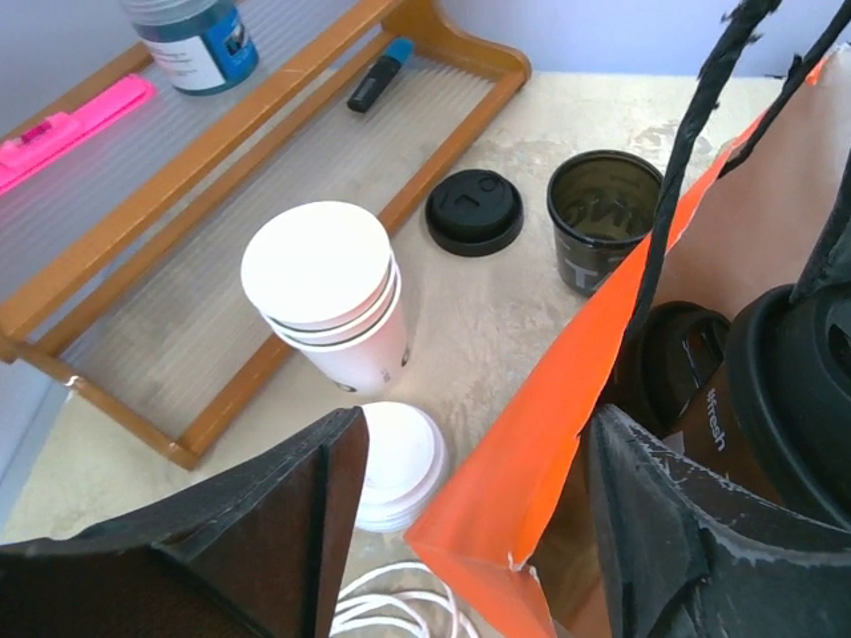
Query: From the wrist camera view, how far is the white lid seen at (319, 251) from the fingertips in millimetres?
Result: approx. 230 millimetres
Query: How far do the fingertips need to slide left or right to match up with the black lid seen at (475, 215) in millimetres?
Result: left 19 millimetres
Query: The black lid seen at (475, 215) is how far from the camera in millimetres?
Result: approx. 500 millimetres
